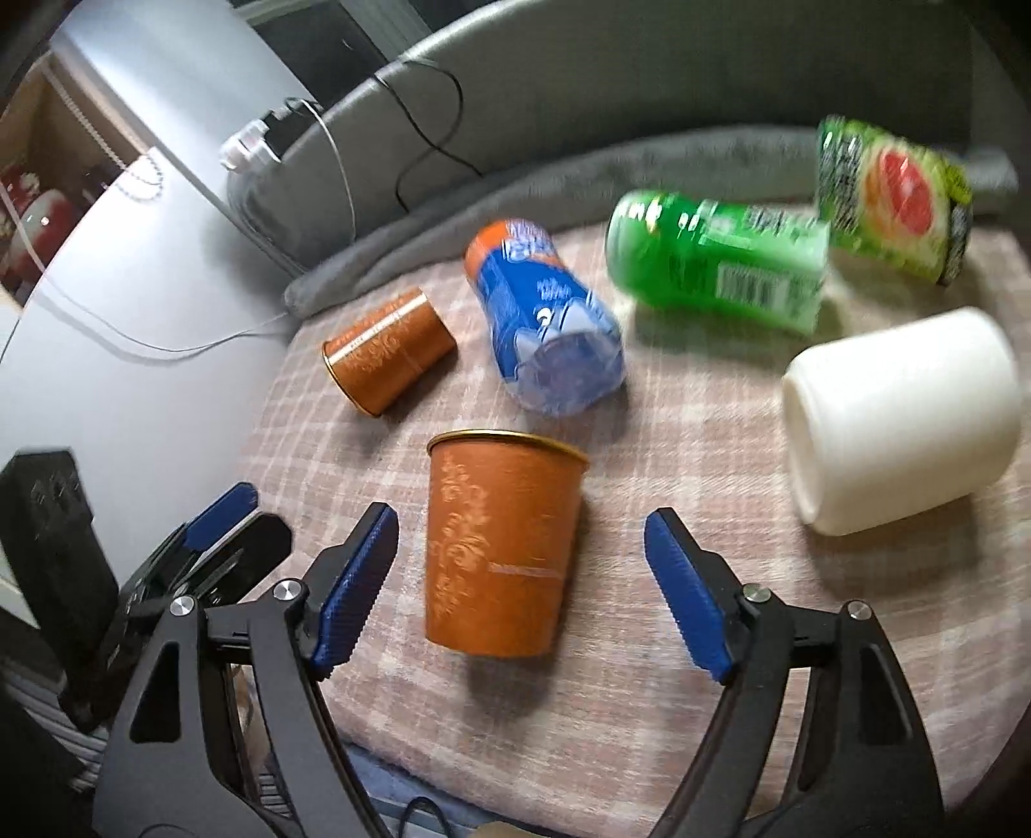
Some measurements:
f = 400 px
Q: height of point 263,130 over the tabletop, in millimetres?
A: 246
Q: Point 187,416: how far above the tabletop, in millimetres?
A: 77
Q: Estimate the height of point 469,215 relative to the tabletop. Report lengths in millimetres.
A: 40
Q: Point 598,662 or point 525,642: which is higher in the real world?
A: point 525,642
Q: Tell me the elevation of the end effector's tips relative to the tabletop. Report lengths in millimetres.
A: 63
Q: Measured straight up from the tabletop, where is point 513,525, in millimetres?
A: 55
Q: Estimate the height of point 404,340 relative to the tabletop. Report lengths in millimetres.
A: 41
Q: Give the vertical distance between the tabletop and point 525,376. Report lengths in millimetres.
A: 48
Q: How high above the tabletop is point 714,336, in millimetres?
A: 0
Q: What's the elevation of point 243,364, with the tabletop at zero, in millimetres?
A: 34
